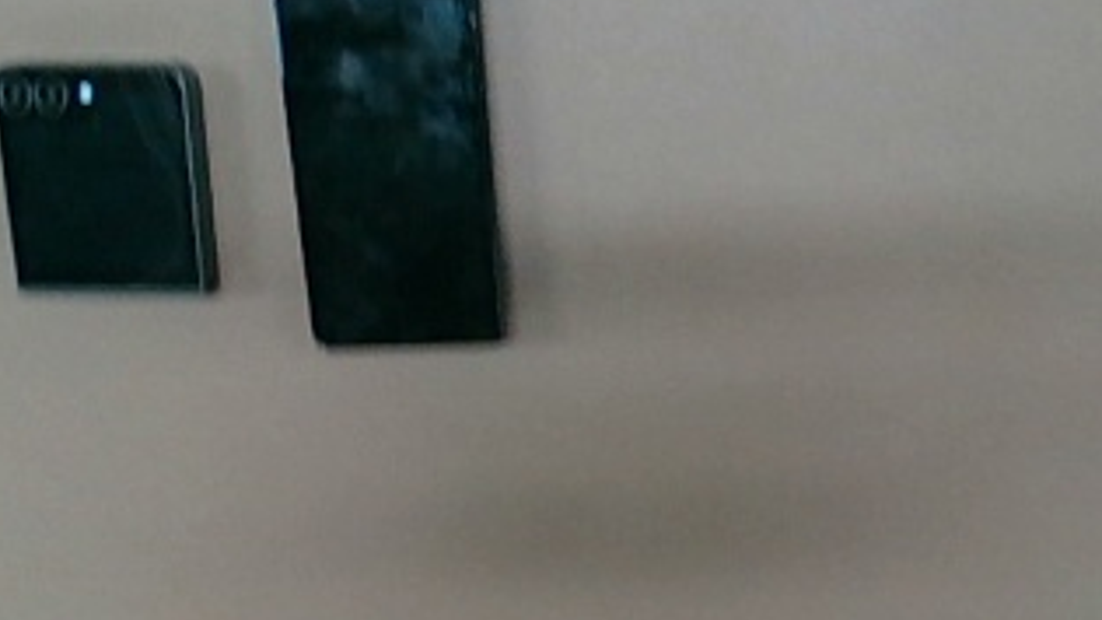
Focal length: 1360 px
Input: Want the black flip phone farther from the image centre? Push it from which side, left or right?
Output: right
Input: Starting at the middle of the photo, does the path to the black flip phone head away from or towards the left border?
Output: towards
